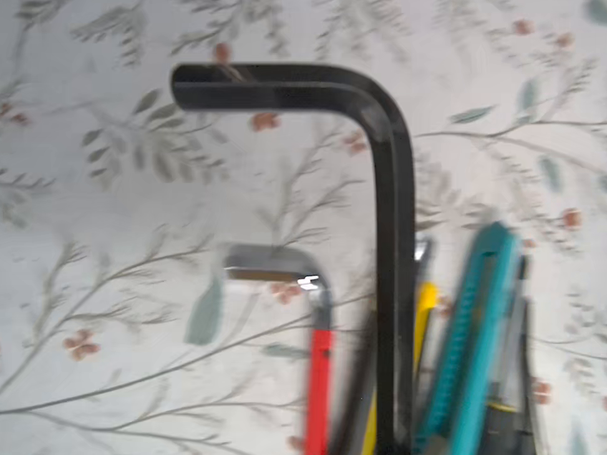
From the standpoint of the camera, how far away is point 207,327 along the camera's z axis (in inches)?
8.05

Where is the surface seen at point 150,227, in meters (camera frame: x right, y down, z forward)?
(-0.065, 0.001, 0.208)

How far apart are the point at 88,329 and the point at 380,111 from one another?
175 millimetres

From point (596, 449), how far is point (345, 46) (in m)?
0.248

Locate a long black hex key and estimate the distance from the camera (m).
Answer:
(392,262), 0.080 m

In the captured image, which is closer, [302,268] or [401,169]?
[401,169]

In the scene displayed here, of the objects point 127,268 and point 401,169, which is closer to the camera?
point 401,169

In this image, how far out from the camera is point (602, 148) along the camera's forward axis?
218 mm

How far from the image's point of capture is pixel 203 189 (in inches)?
8.25

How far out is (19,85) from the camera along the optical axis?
0.211 m

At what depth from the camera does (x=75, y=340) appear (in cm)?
20.3

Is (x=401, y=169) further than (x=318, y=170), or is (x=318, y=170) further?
(x=318, y=170)

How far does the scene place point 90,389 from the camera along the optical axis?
0.661ft

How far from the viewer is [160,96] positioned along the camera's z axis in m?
0.212

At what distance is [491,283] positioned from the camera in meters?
0.191

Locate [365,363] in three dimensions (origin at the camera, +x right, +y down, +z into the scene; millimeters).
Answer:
(30, 60, 194)

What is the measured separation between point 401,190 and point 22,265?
0.185 metres

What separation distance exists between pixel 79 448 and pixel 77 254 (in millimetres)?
77
